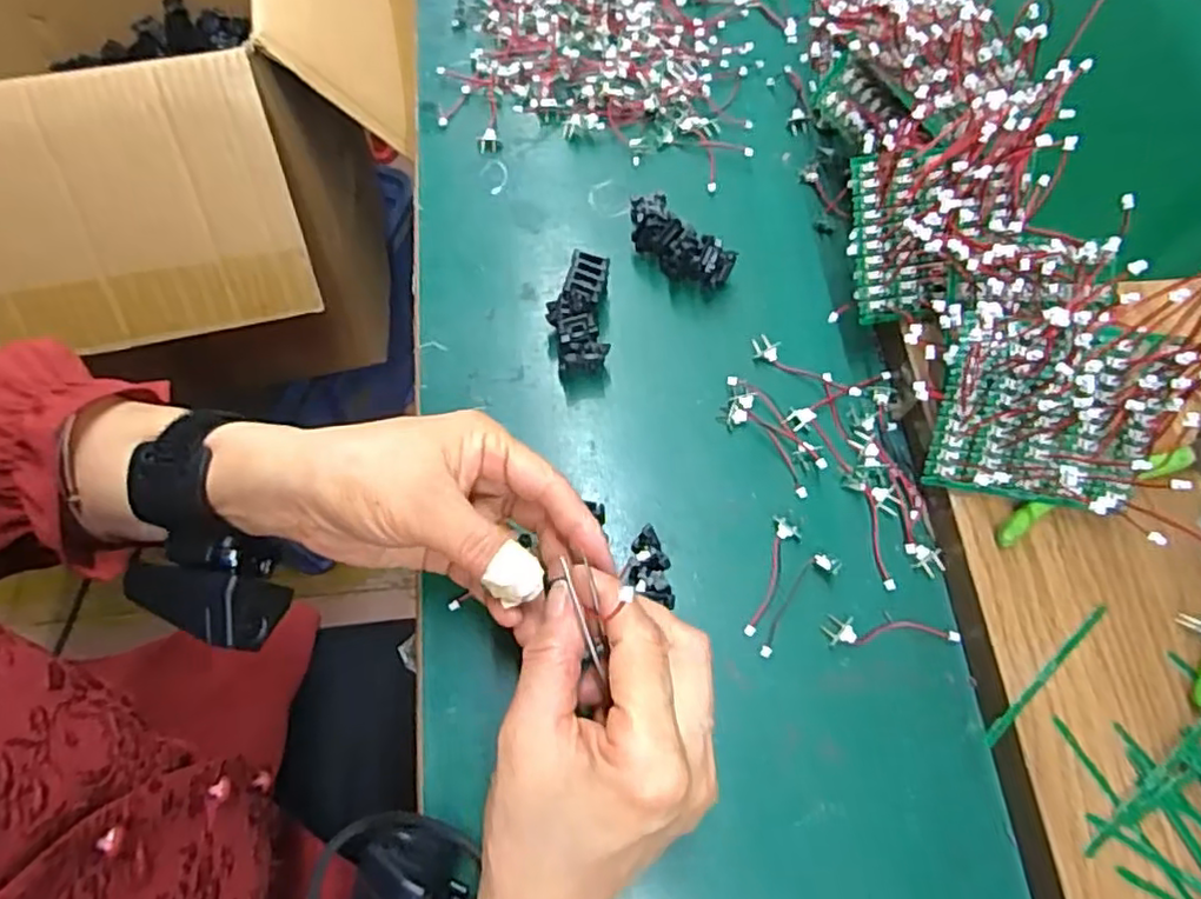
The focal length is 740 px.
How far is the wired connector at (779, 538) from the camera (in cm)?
35.6
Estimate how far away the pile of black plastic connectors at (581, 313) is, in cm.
39.9
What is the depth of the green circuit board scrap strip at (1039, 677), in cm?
31.9
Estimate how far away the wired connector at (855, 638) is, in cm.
34.7
